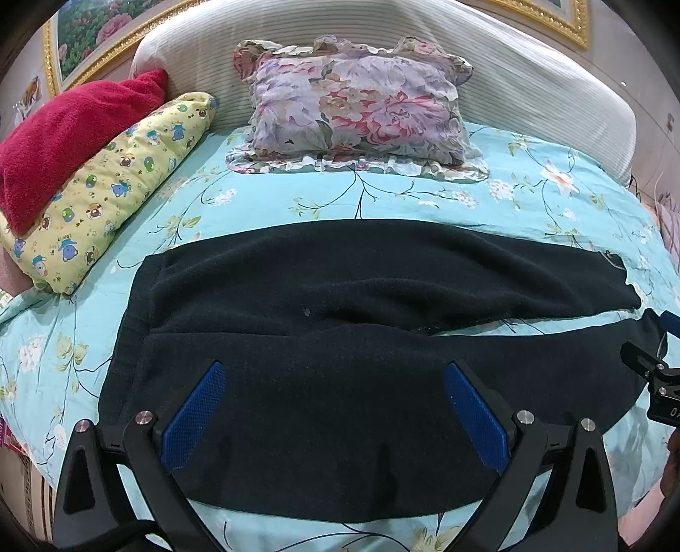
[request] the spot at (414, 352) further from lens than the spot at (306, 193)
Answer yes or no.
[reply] No
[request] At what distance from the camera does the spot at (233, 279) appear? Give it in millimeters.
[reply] About 247 millimetres
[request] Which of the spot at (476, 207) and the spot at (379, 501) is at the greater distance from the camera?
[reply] The spot at (476, 207)
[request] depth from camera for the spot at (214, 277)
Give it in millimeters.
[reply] About 244 millimetres
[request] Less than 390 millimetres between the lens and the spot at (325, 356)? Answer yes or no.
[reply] Yes
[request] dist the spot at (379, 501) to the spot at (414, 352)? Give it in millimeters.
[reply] About 117 millimetres
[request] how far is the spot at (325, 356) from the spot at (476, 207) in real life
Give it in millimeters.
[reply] About 311 millimetres
